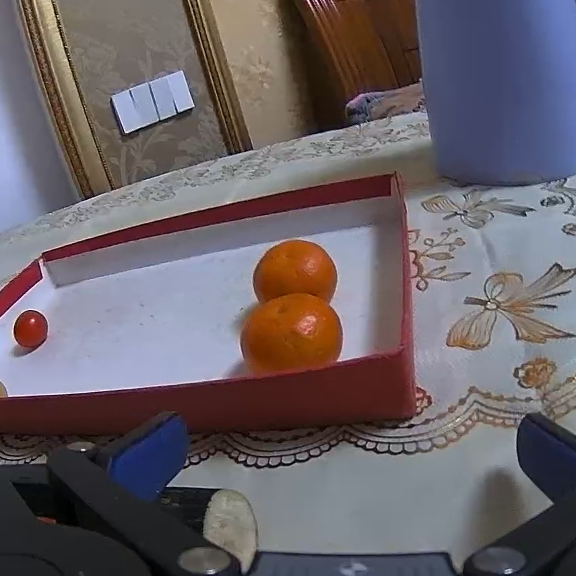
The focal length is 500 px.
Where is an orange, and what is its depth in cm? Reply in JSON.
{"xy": [292, 331], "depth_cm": 20.5}
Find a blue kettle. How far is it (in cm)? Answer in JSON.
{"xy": [513, 81], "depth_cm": 33.1}
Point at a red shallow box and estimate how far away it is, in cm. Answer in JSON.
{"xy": [147, 306], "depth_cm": 31.9}
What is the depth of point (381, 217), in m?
0.339
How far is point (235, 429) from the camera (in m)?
0.200
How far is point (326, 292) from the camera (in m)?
0.251
